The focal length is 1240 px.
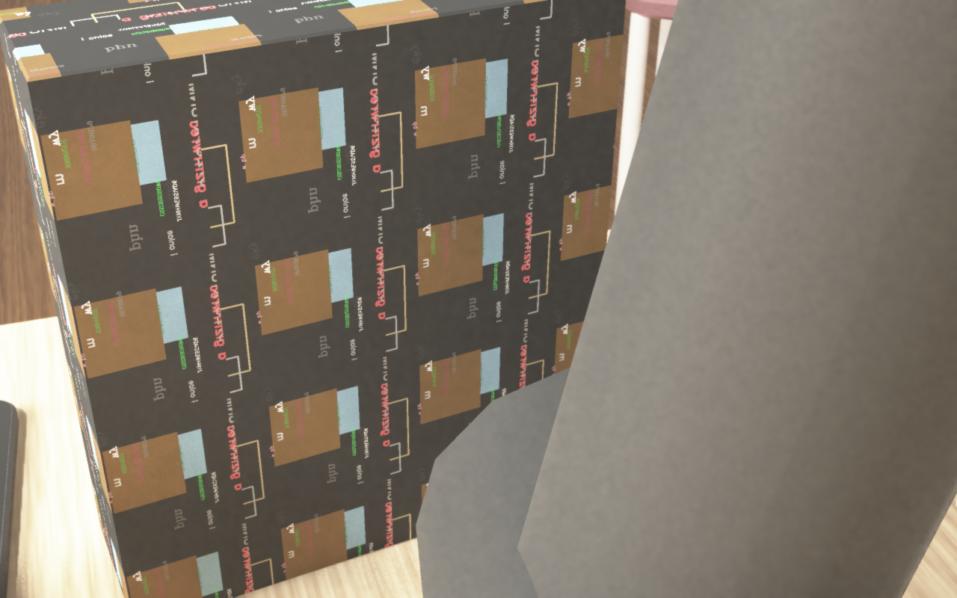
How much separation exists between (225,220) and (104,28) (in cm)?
6.3

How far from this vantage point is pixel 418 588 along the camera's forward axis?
443mm

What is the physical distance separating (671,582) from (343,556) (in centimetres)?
24.3

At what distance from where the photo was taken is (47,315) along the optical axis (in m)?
1.865

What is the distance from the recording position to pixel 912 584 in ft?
1.469

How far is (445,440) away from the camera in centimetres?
44.6

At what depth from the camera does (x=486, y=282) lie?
0.417 m

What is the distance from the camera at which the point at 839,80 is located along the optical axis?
179mm

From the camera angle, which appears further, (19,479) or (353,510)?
(19,479)

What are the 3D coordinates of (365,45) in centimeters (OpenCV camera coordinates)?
(-3.2, -7.2, 35.3)

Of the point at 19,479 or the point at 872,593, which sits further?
the point at 19,479

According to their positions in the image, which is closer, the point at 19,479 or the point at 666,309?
the point at 666,309

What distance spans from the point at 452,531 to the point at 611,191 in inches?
77.09

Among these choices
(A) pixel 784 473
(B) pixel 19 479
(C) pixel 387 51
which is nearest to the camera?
(A) pixel 784 473

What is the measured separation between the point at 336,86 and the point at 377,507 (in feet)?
0.537

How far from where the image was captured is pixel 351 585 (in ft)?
1.457

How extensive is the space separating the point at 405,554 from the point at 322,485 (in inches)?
1.92

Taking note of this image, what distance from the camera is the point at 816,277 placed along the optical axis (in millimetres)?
192

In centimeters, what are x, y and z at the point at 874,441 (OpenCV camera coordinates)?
(6.5, 2.4, 20.5)

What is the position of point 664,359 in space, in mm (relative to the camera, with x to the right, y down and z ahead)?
(32, 10, 214)

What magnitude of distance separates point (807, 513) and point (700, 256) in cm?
4.9

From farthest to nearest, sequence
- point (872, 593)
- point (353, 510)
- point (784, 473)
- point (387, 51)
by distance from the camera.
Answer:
point (353, 510) > point (387, 51) > point (872, 593) > point (784, 473)

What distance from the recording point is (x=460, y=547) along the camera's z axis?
28.9 cm
